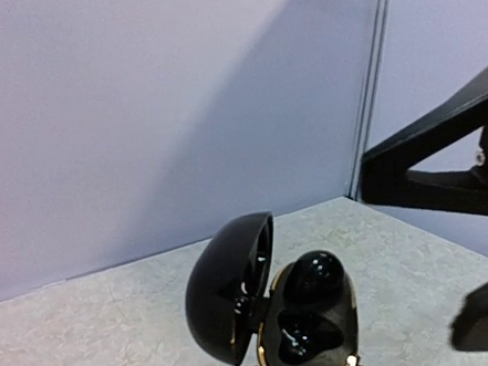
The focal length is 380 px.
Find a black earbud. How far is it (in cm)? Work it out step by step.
Location: (315, 280)
Opposite edges: (288, 277), (344, 277)
Size in the image = 344 - 288 = 56 px
True size: about 1.5 cm
Depth = focal length * true size / size in the image = 380 * 1.5 / 56 = 10.2 cm
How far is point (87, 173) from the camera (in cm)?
52.3
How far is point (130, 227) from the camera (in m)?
0.610
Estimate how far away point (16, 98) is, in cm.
40.6
